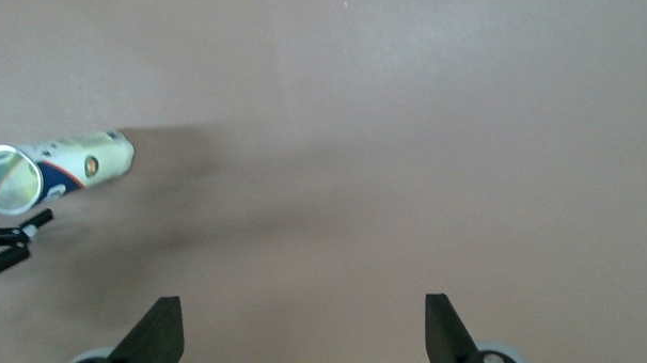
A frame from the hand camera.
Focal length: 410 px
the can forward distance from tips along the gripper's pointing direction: 0.30 m.
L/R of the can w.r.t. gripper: Left.
